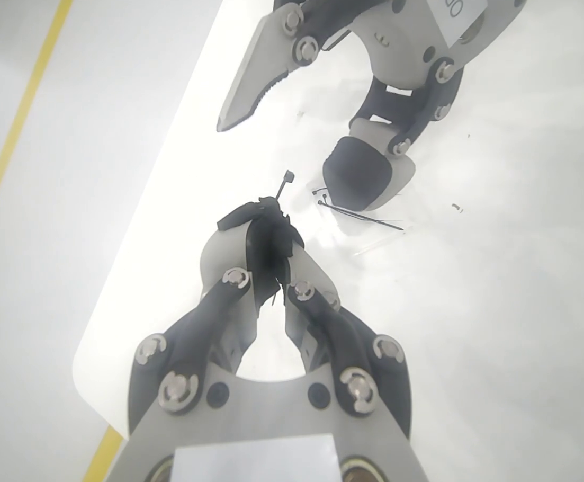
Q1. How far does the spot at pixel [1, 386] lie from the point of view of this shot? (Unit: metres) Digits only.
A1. 1.303

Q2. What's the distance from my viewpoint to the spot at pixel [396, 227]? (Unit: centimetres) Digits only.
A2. 27.8

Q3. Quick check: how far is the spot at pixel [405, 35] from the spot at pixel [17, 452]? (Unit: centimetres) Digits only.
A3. 235.4

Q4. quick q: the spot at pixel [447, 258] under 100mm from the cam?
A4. No

